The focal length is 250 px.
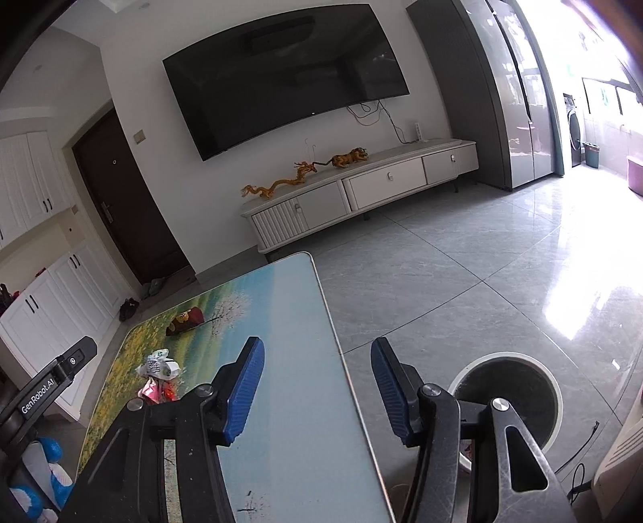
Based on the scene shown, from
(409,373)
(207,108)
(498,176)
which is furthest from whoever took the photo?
(498,176)

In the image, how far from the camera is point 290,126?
1.434 m

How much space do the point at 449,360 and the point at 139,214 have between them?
2.736 m

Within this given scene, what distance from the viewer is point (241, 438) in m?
0.235

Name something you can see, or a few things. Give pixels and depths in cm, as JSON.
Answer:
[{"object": "trash bin", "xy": [506, 357], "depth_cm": 36.5}]

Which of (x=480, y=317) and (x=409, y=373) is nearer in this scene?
(x=409, y=373)

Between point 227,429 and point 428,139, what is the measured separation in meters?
2.223

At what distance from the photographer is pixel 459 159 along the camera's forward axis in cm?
149.4

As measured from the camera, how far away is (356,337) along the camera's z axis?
0.914 meters

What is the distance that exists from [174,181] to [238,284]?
140.8 centimetres

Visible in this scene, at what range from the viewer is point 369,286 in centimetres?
112.7

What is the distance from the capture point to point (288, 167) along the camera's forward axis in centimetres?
156.5

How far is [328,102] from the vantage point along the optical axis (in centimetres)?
137.1

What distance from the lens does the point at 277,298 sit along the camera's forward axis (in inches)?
17.39

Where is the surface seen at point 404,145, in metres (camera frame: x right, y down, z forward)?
(0.684, -1.055, 1.651)

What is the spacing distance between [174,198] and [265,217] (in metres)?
0.745

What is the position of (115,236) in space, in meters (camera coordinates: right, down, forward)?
(-2.207, -0.480, 1.999)

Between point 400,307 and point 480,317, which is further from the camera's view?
point 400,307
